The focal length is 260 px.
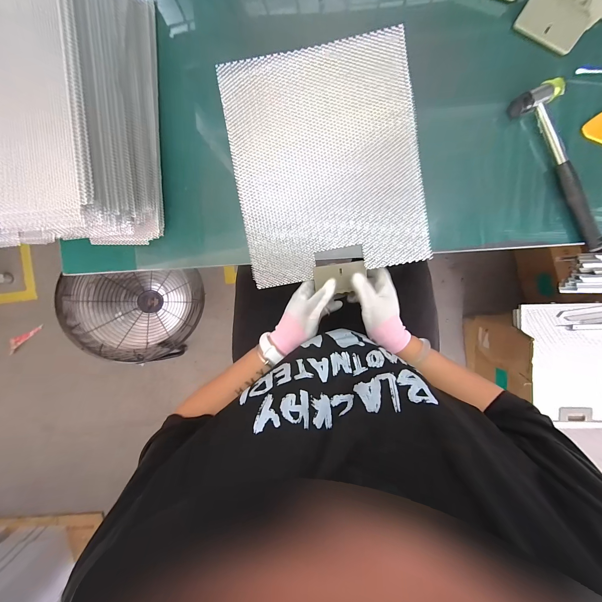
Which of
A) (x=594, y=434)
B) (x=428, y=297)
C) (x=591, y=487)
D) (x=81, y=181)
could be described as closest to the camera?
(x=591, y=487)

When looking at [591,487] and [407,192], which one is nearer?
[591,487]

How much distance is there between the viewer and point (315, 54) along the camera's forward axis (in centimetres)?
37.7

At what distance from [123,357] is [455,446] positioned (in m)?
0.97

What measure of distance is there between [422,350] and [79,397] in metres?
1.91

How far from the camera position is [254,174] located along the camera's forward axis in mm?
397

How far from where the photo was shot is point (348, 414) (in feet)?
0.87

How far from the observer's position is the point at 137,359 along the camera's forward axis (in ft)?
3.08

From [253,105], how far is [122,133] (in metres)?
0.18

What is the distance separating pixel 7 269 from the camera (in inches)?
44.90

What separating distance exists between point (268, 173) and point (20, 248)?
1.39m

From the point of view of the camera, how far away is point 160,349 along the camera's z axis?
3.154ft

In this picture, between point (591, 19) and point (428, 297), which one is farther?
point (428, 297)

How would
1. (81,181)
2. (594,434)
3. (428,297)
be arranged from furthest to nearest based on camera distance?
1. (594,434)
2. (428,297)
3. (81,181)

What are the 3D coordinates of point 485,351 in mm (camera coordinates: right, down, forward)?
(625, 170, 881)

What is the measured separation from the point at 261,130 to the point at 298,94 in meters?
0.08

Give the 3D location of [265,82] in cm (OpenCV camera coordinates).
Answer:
(-5.2, -32.4, 38.5)

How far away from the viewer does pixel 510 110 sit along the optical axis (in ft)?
1.23

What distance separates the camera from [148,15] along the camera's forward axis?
1.242 feet

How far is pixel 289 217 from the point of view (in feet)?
1.33

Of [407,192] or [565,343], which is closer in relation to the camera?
[407,192]

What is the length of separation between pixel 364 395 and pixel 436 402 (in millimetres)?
69

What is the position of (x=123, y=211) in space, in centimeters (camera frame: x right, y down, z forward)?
(-22.4, -11.3, 32.8)
